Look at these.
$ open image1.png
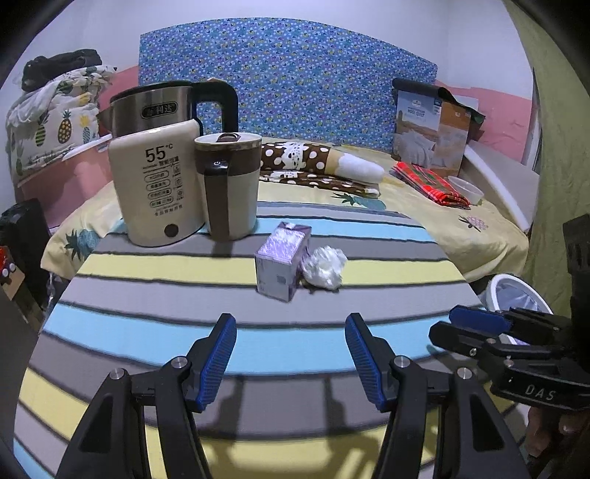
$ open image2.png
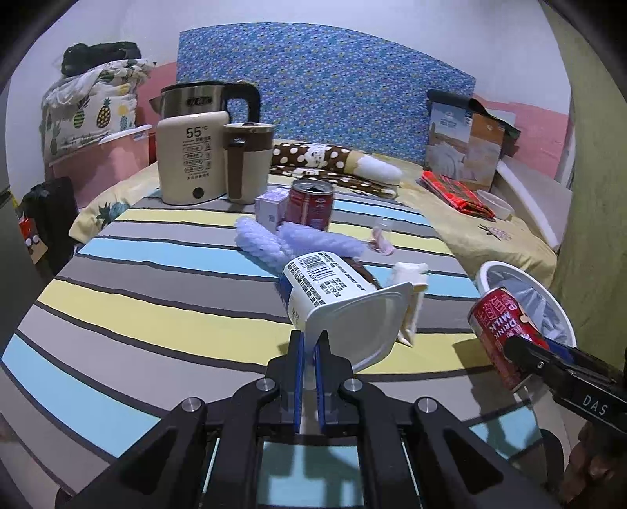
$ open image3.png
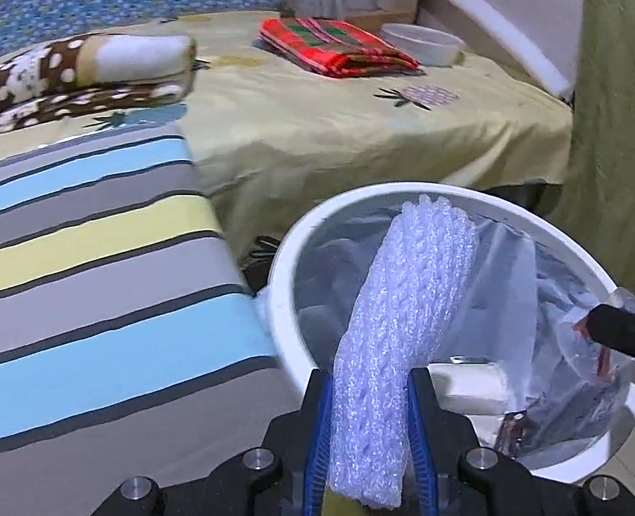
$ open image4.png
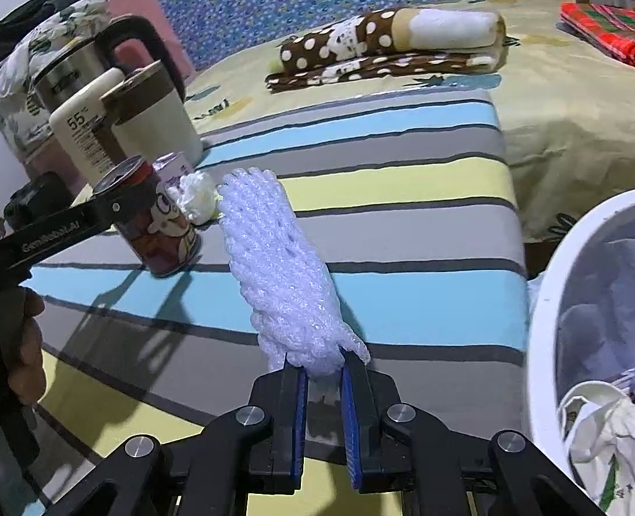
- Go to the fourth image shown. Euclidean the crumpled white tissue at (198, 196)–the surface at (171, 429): 185 mm.
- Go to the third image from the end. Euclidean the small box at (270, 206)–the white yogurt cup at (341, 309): 214 mm.
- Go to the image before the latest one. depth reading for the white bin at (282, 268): 228 mm.
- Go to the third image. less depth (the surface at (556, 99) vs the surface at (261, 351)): The surface at (261, 351).
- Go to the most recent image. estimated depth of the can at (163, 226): 242 mm.
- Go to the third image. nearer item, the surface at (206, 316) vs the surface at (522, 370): The surface at (206, 316).
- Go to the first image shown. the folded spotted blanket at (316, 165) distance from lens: 673 mm.
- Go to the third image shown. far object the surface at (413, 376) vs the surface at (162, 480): The surface at (162, 480).
